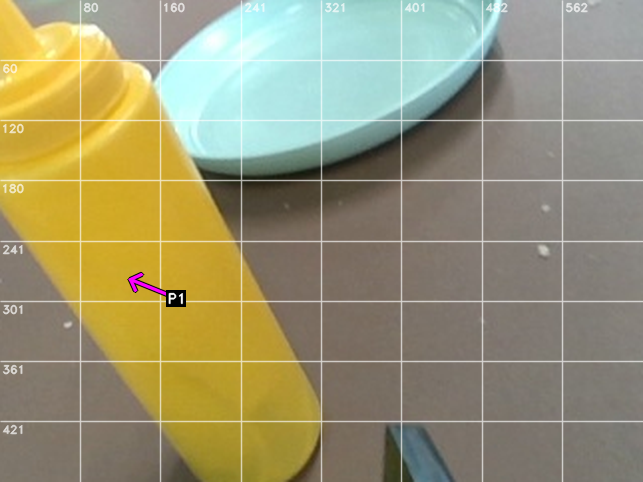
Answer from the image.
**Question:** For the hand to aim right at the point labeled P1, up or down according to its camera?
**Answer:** Head up to aim at the point labeled P1.

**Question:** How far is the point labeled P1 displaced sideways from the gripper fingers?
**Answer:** I'd say 0.009 m left.

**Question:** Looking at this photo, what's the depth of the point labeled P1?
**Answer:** That's 0.184 m.

